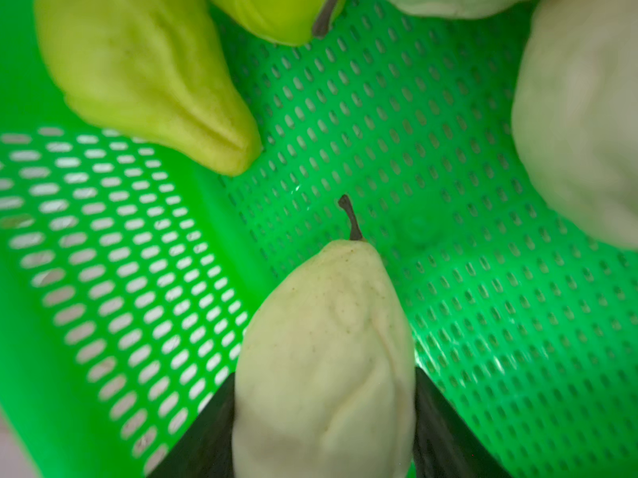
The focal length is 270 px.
Query: How far apart are point [580, 298] and point [615, 144] in real space, point to point (inches)?
Result: Just about 3.5 in.
Query: How far apart are point [341, 58] and point [497, 436] in real space, point to point (inches)?
Result: Just about 7.7 in.
Query: How far apart are point [328, 462] and point [621, 58] in real space, point to point (inches)?
Result: Just about 4.2 in.
Query: What depth does the camera see point [589, 56] at (inches)?
Result: I'd estimate 2.5 in.
Query: Tell which is farther away: point [328, 462] or point [497, 436].
Result: The farther one is point [497, 436].
Query: Report the depth value at point [580, 298]. Measure in inches.
Result: Estimated at 4.7 in.
Query: From the camera's point of view, which is nearer: point [341, 58] or point [615, 144]?
Result: Looks like point [615, 144].
Query: How far does point [621, 58] lie from the point of view of this shot (inches)?
Result: Looks like 2.3 in.
